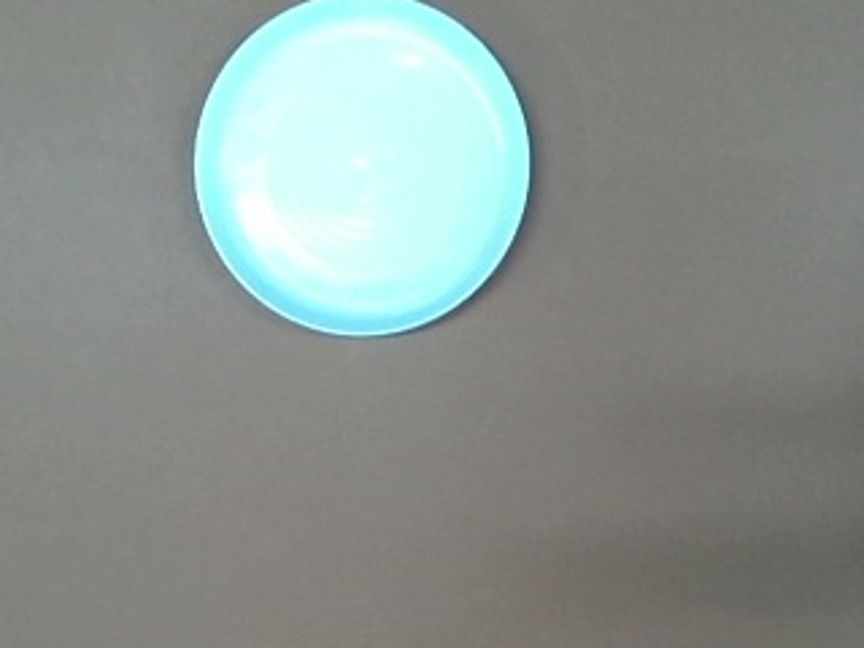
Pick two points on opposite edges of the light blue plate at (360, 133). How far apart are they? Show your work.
True size ≈ 18.5 cm
Edge pixels: (195, 163), (527, 163)
Size in the image = 527 − 195 = 332 px
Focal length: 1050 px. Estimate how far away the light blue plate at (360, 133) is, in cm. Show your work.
Distance from the camera = focal length × true size ÷ size in the image = 1050 × 18.5 ÷ 332 = 58.5 cm
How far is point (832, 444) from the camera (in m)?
0.600
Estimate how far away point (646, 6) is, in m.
0.574
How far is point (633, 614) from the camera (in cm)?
61.9
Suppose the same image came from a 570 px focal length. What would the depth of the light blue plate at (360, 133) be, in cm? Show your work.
Distance from the camera = focal length × true size ÷ size in the image = 570 × 18.5 ÷ 332 = 31.8 cm
